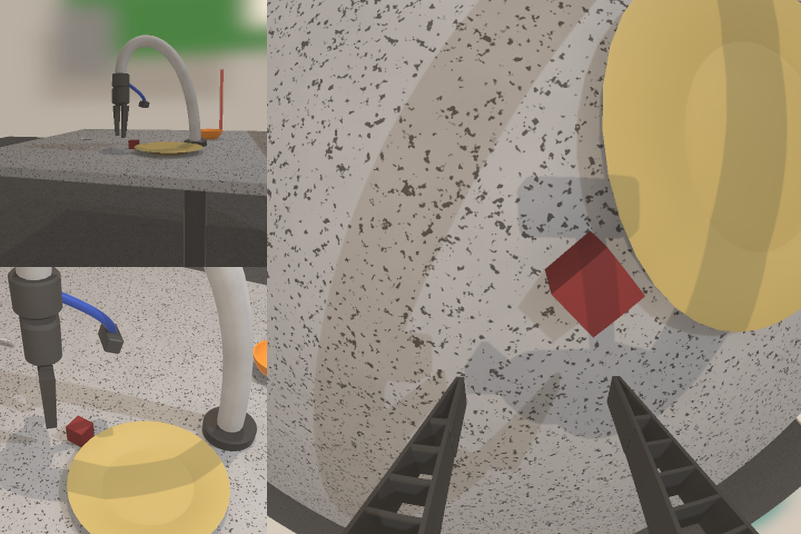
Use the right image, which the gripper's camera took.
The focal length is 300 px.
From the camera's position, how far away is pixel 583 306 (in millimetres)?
136

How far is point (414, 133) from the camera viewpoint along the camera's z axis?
134 millimetres

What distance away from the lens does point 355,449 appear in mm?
213

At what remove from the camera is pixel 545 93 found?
132mm

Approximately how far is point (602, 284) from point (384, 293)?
12.1 cm

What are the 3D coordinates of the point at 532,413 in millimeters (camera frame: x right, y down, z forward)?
(0, 104, 199)

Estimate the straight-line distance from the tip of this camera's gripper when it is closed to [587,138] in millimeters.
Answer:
125

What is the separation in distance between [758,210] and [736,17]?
0.122 m

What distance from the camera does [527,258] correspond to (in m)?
0.160

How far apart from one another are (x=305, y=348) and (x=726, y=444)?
1.318ft

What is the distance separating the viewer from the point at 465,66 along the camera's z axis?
12.5cm

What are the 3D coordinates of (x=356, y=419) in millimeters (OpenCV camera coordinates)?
(-144, 126, 198)

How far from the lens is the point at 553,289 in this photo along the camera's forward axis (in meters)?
0.135

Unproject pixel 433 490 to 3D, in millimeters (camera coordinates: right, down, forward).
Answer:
(-30, 68, 72)

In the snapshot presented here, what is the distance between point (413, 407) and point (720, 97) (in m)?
0.283

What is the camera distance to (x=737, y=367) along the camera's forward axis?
20.2 cm

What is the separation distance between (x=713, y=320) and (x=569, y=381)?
0.330 feet

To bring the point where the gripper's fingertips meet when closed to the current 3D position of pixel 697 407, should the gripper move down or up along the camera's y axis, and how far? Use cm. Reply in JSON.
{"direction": "down", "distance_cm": 5.9}

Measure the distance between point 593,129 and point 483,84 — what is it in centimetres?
5.9

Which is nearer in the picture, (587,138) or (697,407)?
(587,138)

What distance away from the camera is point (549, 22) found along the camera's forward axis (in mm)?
119
